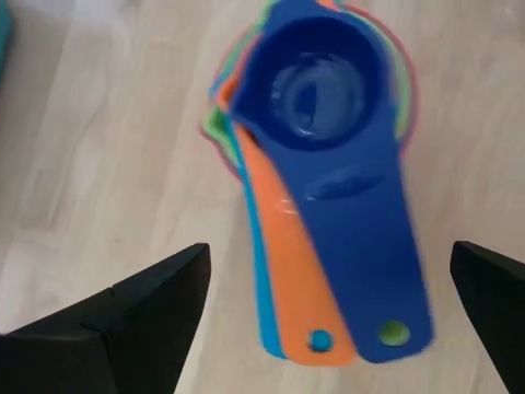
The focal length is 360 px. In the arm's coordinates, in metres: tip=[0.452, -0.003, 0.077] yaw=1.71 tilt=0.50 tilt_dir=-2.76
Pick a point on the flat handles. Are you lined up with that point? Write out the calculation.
Flat handles: at (331, 275)
Going straight down, the gripper lands at: (335, 261)
Error right in the image ≈ -0.002 m
Error up in the image ≈ -0.005 m
Image right, in the arm's axes = (cos(yaw), sin(yaw)) = (cos(1.71), sin(1.71)) = (-0.139, 0.990)
Image up, in the arm's axes = (-sin(yaw), cos(yaw)) = (-0.990, -0.139)
Move = error right × image right + error up × image up = -0.002 × (-0.139, 0.990) + (-0.005) × (-0.990, -0.139) = (0.005, -0.001) m
Target = tip + move = (0.452, -0.003) + (0.005, -0.001) = (0.457, -0.004) m
Length of the move = √(0.005² + (-0.001)²) = 0.005 m
Lined up (within 0.02 m)? 0.005 < 0.02, so yes
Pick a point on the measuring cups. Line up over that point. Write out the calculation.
Measuring cups: at (315, 99)
Going straight down, the gripper lands at: (335, 261)
Error right in the image ≈ -0.006 m
Error up in the image ≈ 0.058 m
Image right, in the arm's axes = (cos(yaw), sin(yaw)) = (cos(1.71), sin(1.71)) = (-0.139, 0.990)
Image up, in the arm's axes = (-sin(yaw), cos(yaw)) = (-0.990, -0.139)
Move = error right × image right + error up × image up = -0.006 × (-0.139, 0.990) + 0.058 × (-0.990, -0.139) = (-0.057, -0.014) m
Target = tip + move = (0.452, -0.003) + (-0.057, -0.014) = (0.395, -0.017) m
Length of the move = √((-0.057)² + (-0.014)²) = 0.059 m
Already lined up (within 0.02 m)? 0.059 ≥ 0.02, so no
